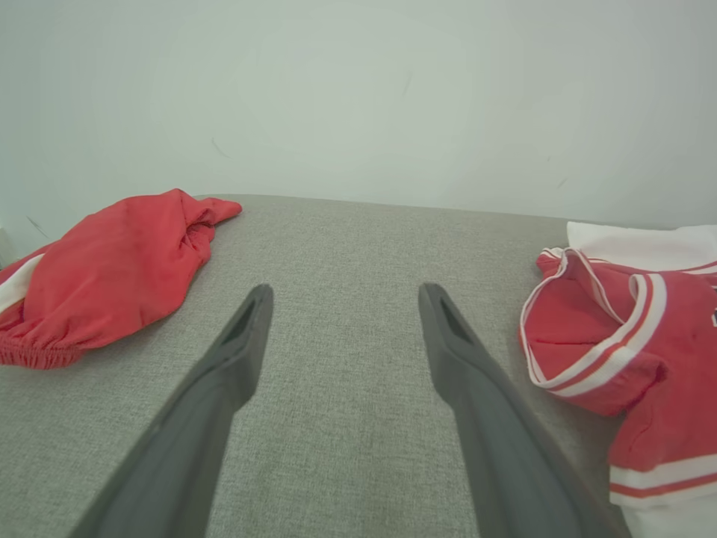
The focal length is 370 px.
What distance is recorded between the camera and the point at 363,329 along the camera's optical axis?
0.259 metres

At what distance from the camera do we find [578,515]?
0.053m

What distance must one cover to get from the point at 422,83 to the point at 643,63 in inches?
12.02

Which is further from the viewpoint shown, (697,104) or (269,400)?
(697,104)

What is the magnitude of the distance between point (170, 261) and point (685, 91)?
706 millimetres

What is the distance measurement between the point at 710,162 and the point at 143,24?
908 mm

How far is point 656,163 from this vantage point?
22.36 inches

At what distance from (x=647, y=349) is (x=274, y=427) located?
20.9 cm

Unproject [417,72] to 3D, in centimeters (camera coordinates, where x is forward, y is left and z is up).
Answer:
(53.5, -8.7, 29.3)

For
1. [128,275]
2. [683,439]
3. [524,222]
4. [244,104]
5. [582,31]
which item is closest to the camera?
[683,439]

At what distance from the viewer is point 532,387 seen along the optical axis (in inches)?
8.85

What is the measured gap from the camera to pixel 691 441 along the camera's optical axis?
186mm

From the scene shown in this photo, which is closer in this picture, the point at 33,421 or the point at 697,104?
the point at 33,421

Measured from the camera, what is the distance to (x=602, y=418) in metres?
0.210

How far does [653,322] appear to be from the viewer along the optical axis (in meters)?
0.214

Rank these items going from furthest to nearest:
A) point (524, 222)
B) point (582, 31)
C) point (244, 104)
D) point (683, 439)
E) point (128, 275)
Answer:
point (244, 104), point (582, 31), point (524, 222), point (128, 275), point (683, 439)

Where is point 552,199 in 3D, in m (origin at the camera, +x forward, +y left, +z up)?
(0.614, -0.322, 0.116)

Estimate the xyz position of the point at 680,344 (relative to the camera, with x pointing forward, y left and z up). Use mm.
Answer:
(207, -180, -42)

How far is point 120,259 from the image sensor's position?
25.7cm

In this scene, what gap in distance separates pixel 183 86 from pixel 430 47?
15.61 inches

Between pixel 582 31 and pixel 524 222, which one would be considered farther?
pixel 582 31

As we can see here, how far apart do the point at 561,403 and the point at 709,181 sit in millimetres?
603

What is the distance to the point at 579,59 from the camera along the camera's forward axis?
50.7 centimetres
